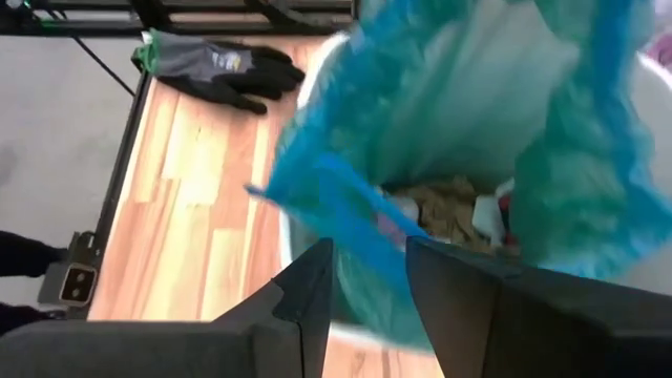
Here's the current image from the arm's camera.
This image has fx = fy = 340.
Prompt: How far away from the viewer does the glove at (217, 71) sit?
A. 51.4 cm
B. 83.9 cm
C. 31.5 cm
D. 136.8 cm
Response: A

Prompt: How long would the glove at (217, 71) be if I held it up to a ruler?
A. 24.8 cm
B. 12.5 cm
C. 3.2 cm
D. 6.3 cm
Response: A

